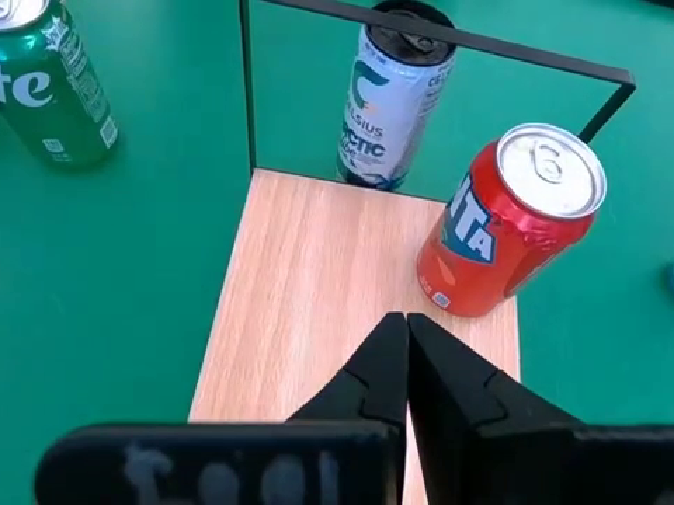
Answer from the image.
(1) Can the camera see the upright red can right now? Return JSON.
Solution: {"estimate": true}
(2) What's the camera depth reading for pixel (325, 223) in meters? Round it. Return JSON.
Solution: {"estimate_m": 0.32}
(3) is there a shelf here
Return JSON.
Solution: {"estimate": true}
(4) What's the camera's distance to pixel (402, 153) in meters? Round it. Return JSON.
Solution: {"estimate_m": 0.31}
